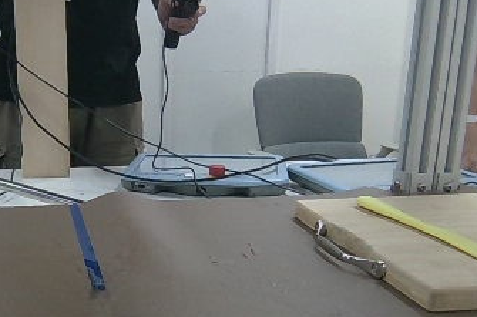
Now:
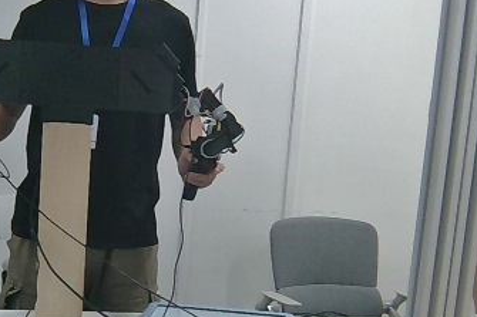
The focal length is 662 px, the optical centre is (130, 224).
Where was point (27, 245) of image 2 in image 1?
[7, 107]
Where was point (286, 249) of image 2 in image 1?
[271, 107]
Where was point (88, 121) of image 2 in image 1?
out of view
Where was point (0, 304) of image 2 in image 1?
out of view
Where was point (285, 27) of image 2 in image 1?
out of view
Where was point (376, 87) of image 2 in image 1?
out of view
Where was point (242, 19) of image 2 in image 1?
out of view
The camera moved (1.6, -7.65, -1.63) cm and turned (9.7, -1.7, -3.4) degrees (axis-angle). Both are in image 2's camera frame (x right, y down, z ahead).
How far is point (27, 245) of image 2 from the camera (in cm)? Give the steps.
In image 1: (7, 107)
Lens distortion: small
Corrected for the turn = (7, 107) rotated by (-9.7, 1.7, 3.4) degrees = (33, 214)
Disparity in y = 214 - 245 = -31 px
Pixels from centre = 214 - 224 = -10 px
Depth = (focal length · move down - pixels from centre · move ahead) / disparity = (662 · (-7.65) - (-10) · (-1.63)) / (-31) = (-5064.3 - 16.3) / (-31) = -5080.6 / (-31) = 163.9 cm
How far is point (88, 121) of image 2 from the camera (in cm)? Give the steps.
In image 1: out of view, so can't triangulate
Depth ≈ 129.5 cm
